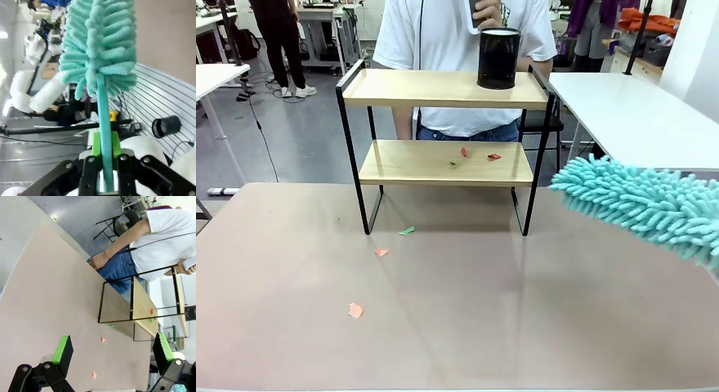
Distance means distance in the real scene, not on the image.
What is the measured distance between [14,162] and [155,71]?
10.005 ft

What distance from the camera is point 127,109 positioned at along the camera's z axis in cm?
90.6

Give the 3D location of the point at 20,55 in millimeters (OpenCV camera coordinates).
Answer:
(-3141, -1738, 5271)

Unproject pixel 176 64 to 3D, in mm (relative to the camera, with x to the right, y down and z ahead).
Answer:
(232, -101, 387)

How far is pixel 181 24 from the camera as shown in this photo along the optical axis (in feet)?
1.111

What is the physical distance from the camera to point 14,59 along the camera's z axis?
17.072ft

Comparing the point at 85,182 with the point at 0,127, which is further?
the point at 0,127

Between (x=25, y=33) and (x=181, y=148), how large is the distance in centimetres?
615.7

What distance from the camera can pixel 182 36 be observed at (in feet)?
1.143

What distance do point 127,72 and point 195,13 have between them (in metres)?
0.353

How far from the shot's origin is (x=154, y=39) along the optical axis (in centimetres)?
46.1

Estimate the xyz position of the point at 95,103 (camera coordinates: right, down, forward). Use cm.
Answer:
(-4.2, 8.1, 232.3)

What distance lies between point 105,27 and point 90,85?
5.7cm

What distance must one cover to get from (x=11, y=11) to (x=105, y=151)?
5779 mm

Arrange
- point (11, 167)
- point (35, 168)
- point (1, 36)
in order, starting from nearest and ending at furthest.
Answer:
point (11, 167), point (35, 168), point (1, 36)

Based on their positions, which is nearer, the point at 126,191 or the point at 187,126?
the point at 126,191

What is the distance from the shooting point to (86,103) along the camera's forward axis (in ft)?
8.228

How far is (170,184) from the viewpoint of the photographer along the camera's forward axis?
7.1 cm

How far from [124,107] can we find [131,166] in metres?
0.853

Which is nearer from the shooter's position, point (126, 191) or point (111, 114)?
point (126, 191)

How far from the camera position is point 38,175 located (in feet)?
7.970

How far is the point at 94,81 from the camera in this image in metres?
0.129

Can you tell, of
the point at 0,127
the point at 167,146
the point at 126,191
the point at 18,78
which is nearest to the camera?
the point at 126,191
